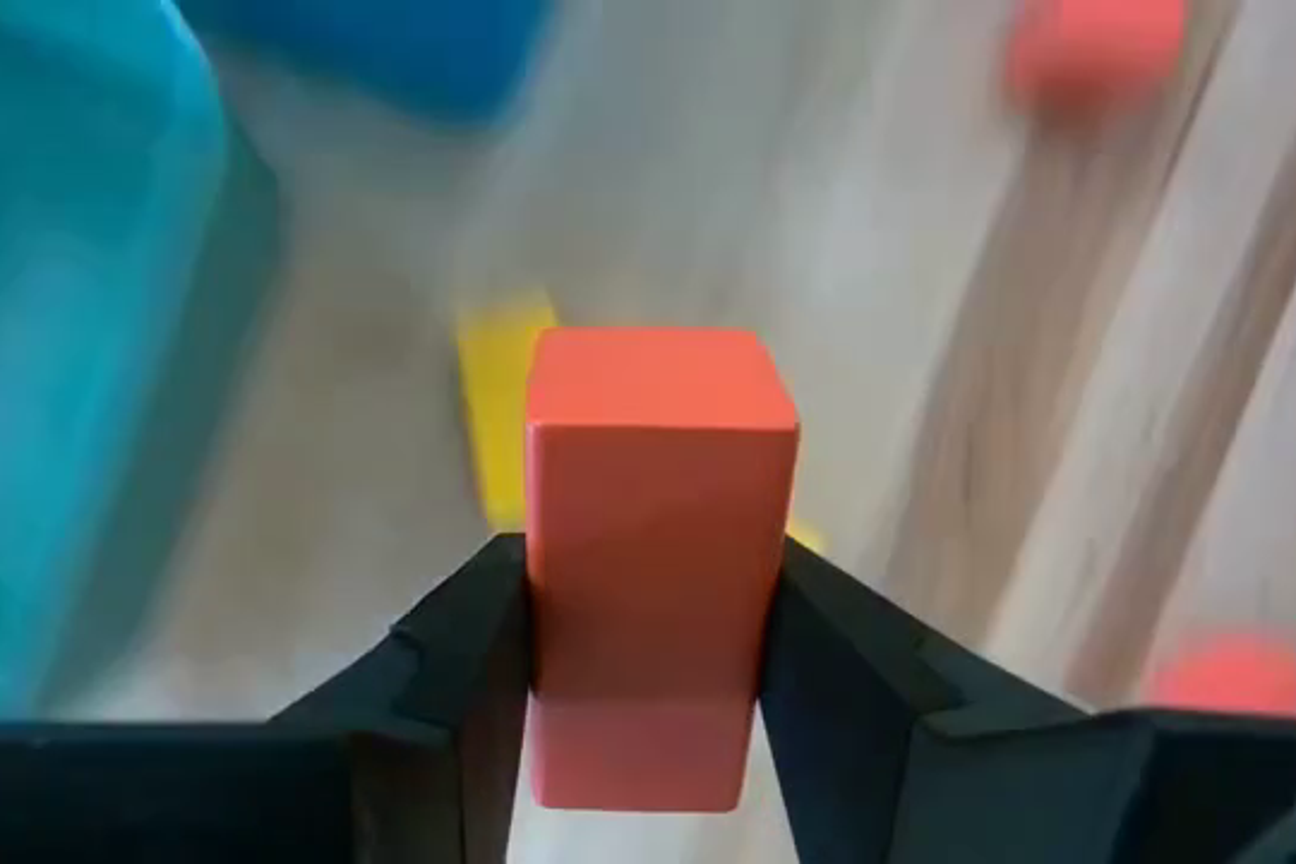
[request] If the teal bin at [39, 193] were slid straight up to the top edge of the photo, would it still be in the right half?
A. no
B. yes
[reply] A. no
[request] Suppose a cable pulls the yellow block at [498, 334] and the red block at [663, 418] toward the lens at the same speed. Does the red block at [663, 418] arrive first?
A. yes
B. no
[reply] A. yes
[request] In a depth map from this camera where larger values mean farther, would the yellow block at [498, 334] have a larger value than the red block at [663, 418]?
A. yes
B. no
[reply] A. yes
